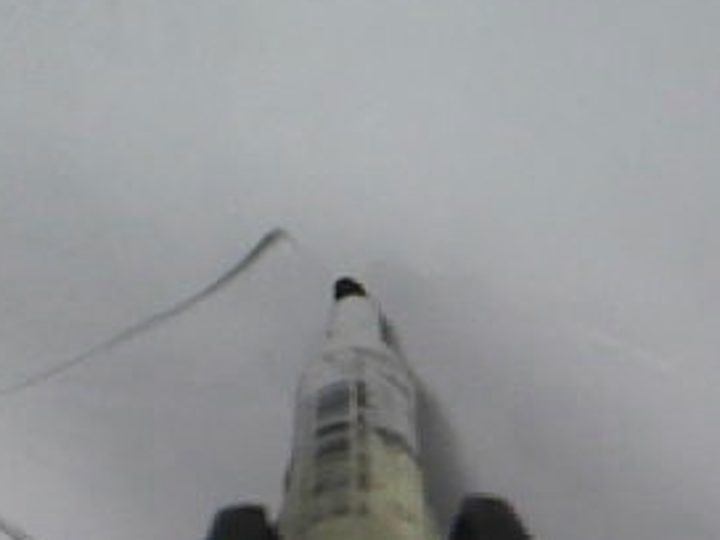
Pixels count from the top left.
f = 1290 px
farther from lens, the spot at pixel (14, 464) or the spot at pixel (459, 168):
The spot at pixel (14, 464)
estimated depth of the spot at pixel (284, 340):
20.4 cm
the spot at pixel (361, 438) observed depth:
11.7 cm
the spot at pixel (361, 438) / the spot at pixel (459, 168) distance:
7.7 cm
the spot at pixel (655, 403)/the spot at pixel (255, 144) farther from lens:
The spot at pixel (255, 144)
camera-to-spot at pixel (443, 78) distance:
18.6 cm
